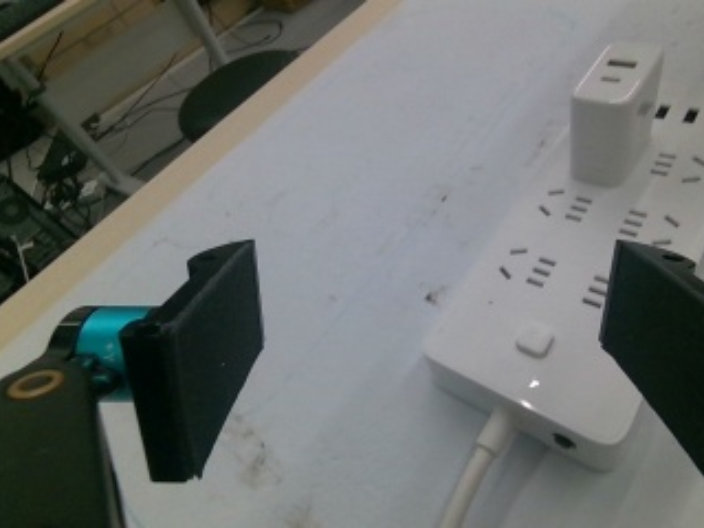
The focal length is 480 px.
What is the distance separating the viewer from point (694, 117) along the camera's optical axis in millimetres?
236

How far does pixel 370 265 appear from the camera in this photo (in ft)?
0.933

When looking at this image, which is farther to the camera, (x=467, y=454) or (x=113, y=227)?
(x=113, y=227)

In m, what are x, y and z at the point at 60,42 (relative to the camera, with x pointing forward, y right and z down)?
(1.526, -0.887, -0.677)

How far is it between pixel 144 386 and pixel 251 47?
2.401 m

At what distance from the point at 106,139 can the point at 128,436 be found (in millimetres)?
2094

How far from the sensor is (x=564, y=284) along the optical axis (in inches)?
7.90

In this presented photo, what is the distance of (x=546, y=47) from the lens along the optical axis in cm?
36.9

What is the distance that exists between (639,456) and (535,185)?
13.4 cm

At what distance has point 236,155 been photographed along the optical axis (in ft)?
1.349

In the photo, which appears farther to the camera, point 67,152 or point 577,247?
point 67,152

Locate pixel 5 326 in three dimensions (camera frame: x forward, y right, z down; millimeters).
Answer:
(382, -262, 48)

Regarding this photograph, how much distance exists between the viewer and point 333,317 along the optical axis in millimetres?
269

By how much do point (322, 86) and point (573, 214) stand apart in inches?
11.41

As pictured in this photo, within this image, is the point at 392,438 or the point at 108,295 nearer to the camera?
the point at 392,438

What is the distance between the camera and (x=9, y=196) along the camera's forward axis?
1.357m

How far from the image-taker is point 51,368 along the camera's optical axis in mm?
71

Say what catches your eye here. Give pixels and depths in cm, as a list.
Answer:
- strip (592, 287): 19.6 cm
- charger (617, 108): 19.4 cm
